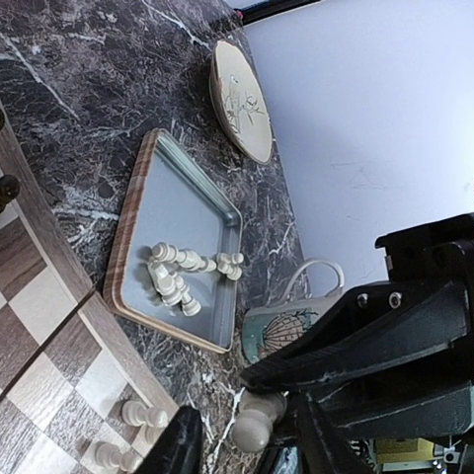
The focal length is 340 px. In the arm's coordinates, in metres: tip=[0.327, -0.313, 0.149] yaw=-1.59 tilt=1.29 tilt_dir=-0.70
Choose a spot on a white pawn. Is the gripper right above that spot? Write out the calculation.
White pawn: pixel (261, 410)
Where the gripper would land: (250, 417)
Gap right in the image ~ 0.000 m
Gap up in the image ~ 0.002 m
Image right, in the arm's axes = (cos(yaw), sin(yaw)) = (cos(-1.59), sin(-1.59)) = (-0.019, -1.000)
Image up, in the arm's axes = (-sin(yaw), cos(yaw)) = (1.000, -0.019)
Move = gap right * image right + gap up * image up = 0.000 * (-0.019, -1.000) + 0.002 * (1.000, -0.019) = (0.002, 0.000) m
Target = tip + move = (0.327, -0.313) + (0.002, 0.000) = (0.329, -0.313) m
Length of the move = sqrt(0.002**2 + 0.000**2) = 0.002 m
Lined up (within 0.02 m)? 0.002 < 0.02, so yes
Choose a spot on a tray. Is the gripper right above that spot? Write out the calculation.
Tray: pixel (175, 206)
Where the gripper would land: (250, 417)
Gap right in the image ~ 0.125 m (as if seen from straight overhead; perspective puts the point's pixel left of the landing spot)
Gap up in the image ~ 0.168 m
Image right, in the arm's axes = (cos(yaw), sin(yaw)) = (cos(-1.59), sin(-1.59)) = (-0.019, -1.000)
Image up, in the arm's axes = (-sin(yaw), cos(yaw)) = (1.000, -0.019)
Move = gap right * image right + gap up * image up = 0.125 * (-0.019, -1.000) + 0.168 * (1.000, -0.019) = (0.166, -0.128) m
Target = tip + move = (0.327, -0.313) + (0.166, -0.128) = (0.493, -0.441) m
Length of the move = sqrt(0.166**2 + (-0.128)**2) = 0.210 m
Lined up (within 0.02 m)? 0.210 >= 0.02, so no
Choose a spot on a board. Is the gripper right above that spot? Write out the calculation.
Board: pixel (35, 355)
Where the gripper would land: (250, 417)
Gap right in the image ~ -0.007 m
Gap up in the image ~ 0.016 m
Image right, in the arm's axes = (cos(yaw), sin(yaw)) = (cos(-1.59), sin(-1.59)) = (-0.019, -1.000)
Image up, in the arm's axes = (-sin(yaw), cos(yaw)) = (1.000, -0.019)
Move = gap right * image right + gap up * image up = -0.007 * (-0.019, -1.000) + 0.016 * (1.000, -0.019) = (0.016, 0.007) m
Target = tip + move = (0.327, -0.313) + (0.016, 0.007) = (0.343, -0.306) m
Length of the move = sqrt(0.016**2 + 0.007**2) = 0.017 m
Lined up (within 0.02 m)? 0.017 < 0.02, so yes
